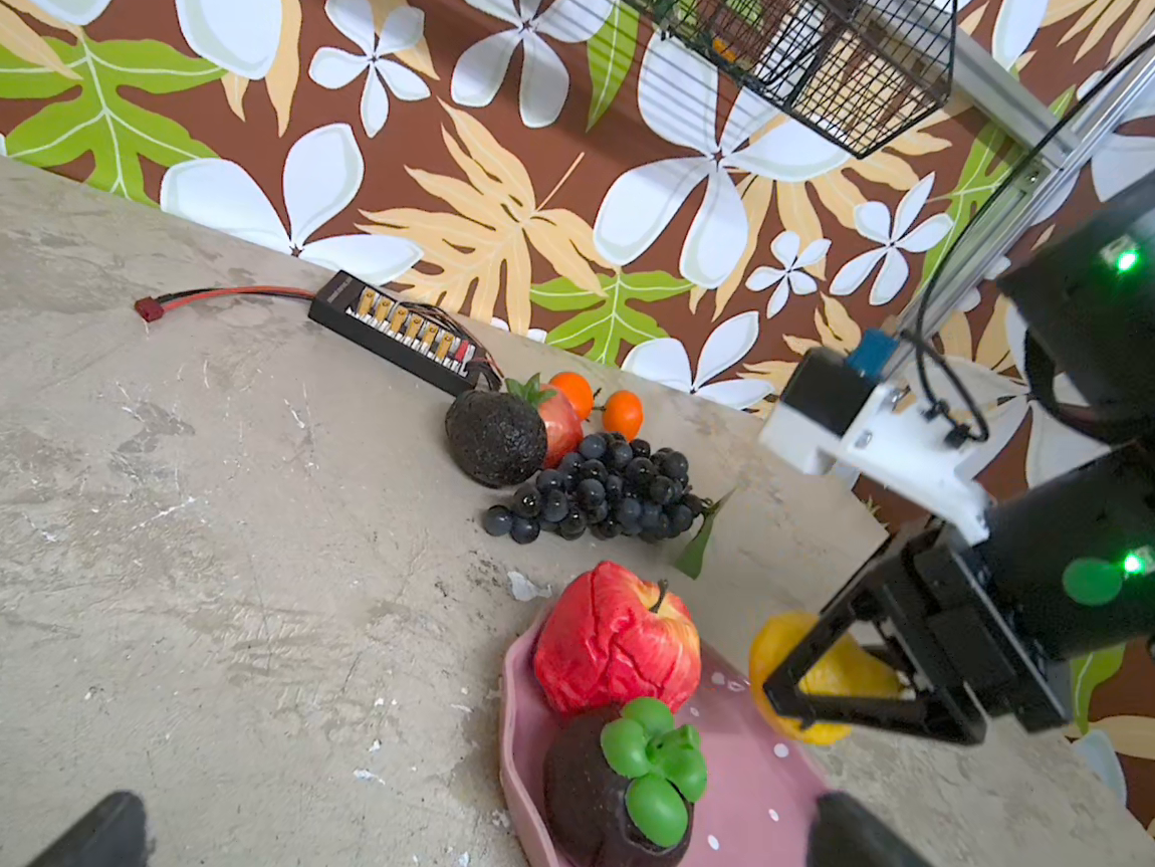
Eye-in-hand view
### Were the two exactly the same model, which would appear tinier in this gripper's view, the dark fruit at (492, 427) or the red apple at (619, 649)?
the dark fruit

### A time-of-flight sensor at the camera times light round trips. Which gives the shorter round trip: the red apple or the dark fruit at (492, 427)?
the red apple

